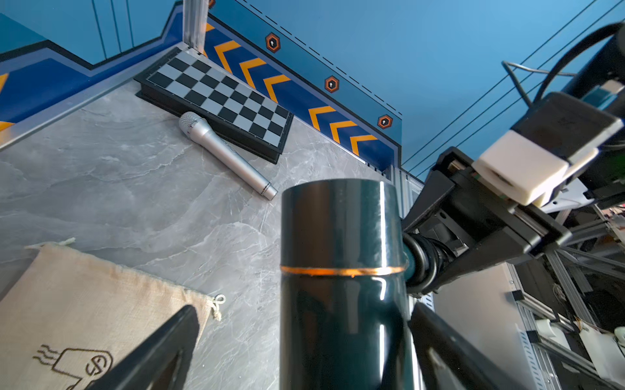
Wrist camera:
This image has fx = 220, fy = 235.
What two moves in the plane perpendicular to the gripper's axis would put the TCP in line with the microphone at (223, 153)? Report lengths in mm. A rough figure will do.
Go 164 millimeters left and 47 millimeters down.

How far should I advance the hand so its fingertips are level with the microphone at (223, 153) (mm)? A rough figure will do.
Close to 362 millimeters.

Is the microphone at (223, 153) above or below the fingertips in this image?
The microphone at (223, 153) appears above the fingertips in the image.

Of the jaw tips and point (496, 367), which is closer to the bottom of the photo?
Point (496, 367) is nearer the bottom of the photo than the jaw tips.

